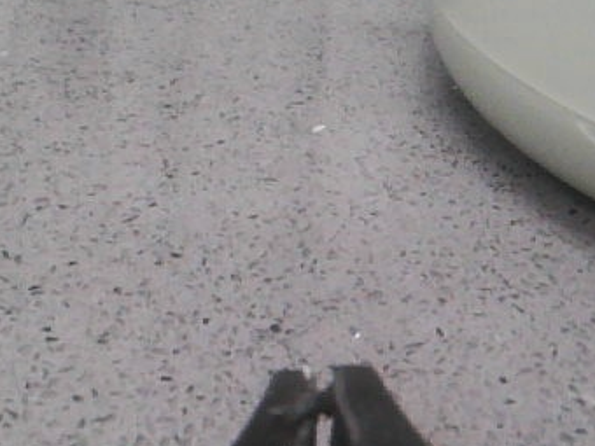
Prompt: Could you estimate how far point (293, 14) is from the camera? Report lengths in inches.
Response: I'd estimate 14.3 in.

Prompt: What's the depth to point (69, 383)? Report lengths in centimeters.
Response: Looks like 17.9 cm.

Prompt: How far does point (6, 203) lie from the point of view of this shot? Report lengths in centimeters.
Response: 22.8 cm.

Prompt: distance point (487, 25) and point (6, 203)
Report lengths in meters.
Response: I get 0.140 m.

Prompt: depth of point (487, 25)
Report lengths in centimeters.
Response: Depth: 24.4 cm.

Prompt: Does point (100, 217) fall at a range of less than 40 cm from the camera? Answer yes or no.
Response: yes

